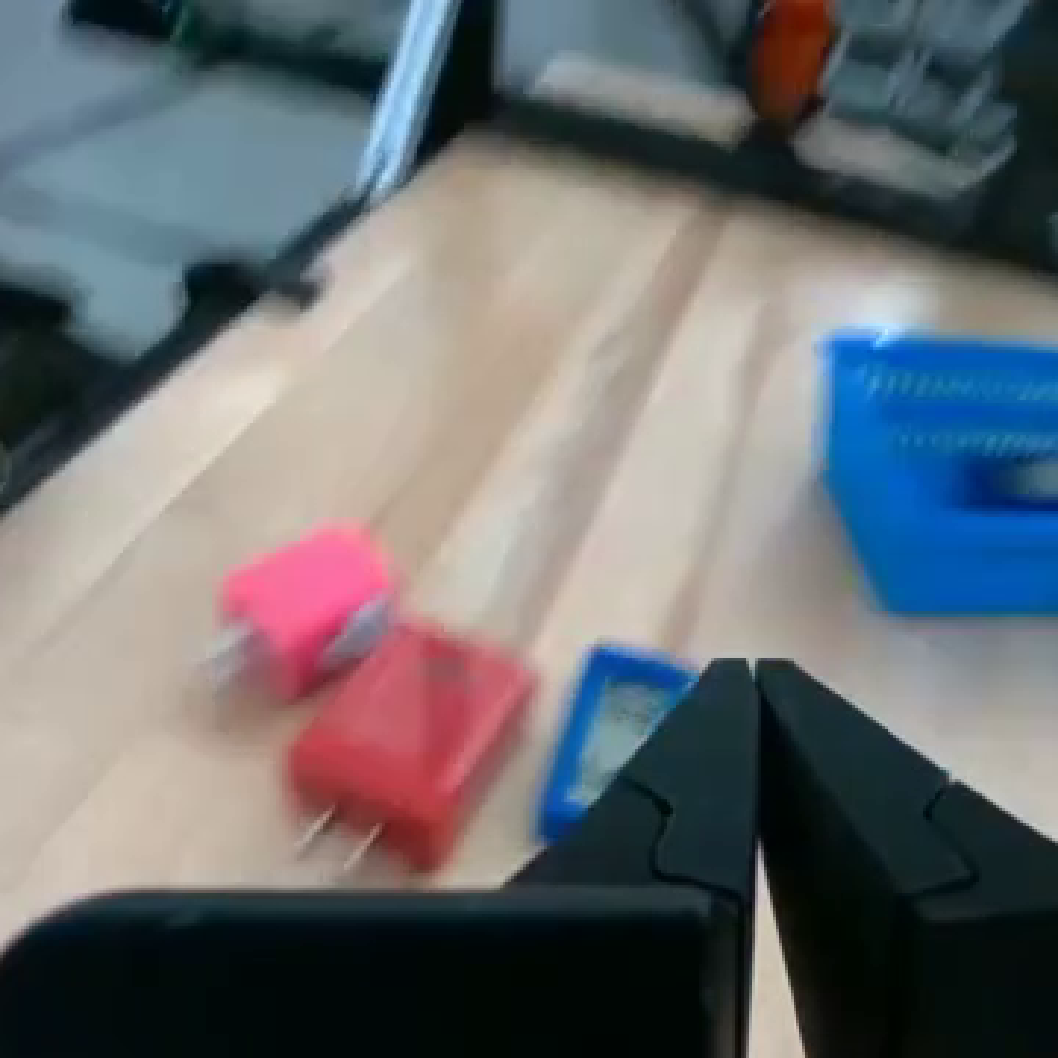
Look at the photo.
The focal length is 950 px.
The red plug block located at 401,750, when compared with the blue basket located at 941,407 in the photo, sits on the left.
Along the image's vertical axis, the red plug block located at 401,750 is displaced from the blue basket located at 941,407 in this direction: down.
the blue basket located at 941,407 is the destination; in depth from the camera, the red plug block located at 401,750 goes farther
